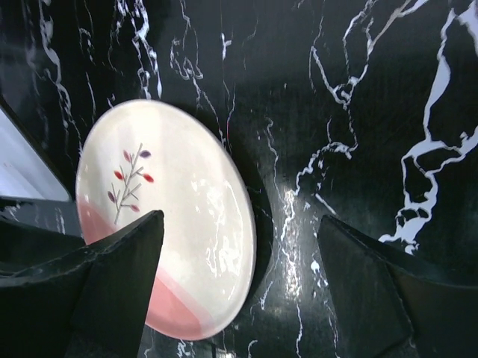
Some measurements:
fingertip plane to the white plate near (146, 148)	9.9 centimeters
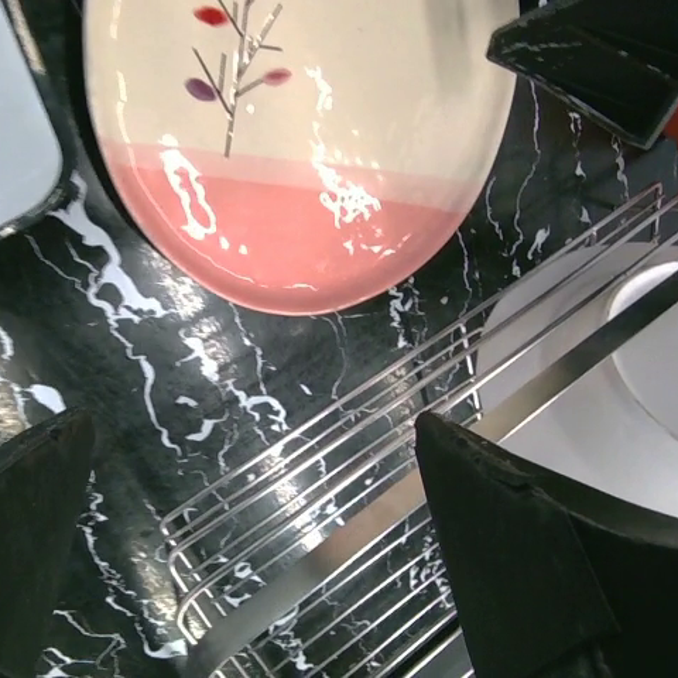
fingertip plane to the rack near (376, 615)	3.4 centimeters
